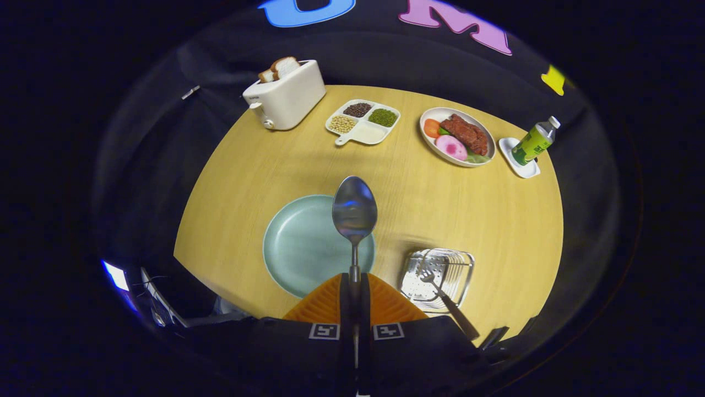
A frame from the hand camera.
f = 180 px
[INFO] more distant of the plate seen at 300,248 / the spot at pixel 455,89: spot at pixel 455,89
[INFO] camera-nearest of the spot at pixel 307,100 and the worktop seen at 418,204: worktop seen at 418,204
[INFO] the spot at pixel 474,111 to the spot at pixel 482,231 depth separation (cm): 12.3
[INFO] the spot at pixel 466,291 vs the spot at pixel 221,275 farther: spot at pixel 221,275
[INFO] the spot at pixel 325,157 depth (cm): 38.2
